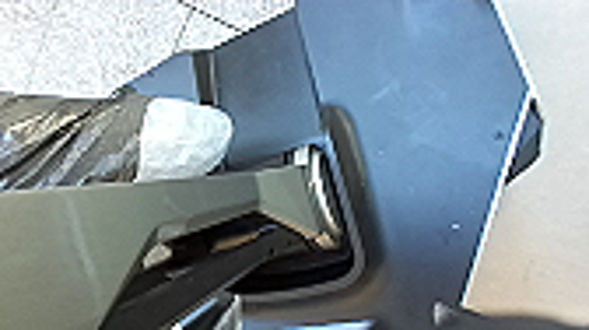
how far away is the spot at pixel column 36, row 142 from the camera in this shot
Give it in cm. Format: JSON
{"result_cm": 22.9}
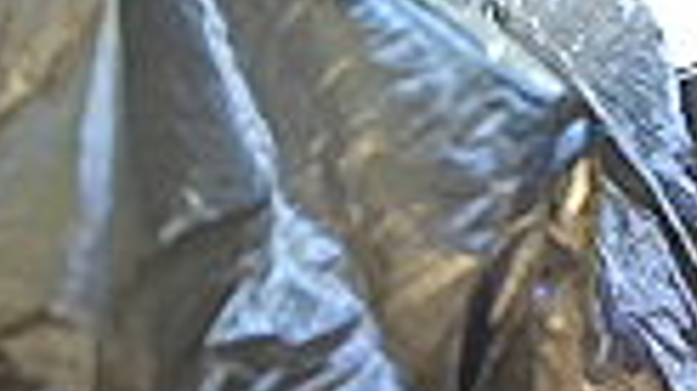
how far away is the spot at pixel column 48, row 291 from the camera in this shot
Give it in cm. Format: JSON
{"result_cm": 7.5}
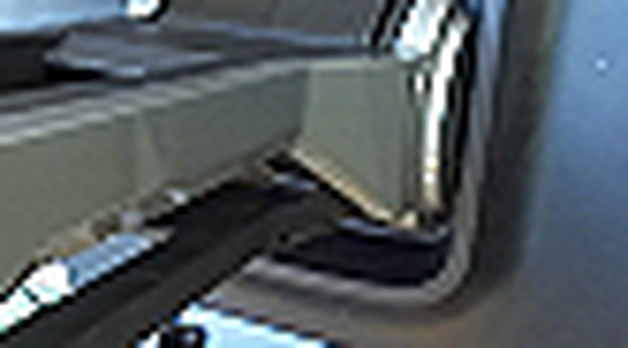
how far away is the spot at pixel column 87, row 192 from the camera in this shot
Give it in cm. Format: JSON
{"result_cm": 14.0}
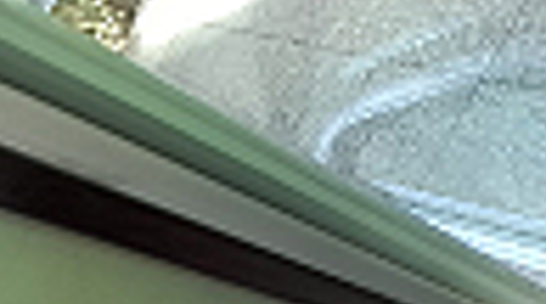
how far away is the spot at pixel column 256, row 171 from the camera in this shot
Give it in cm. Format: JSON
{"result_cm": 18.3}
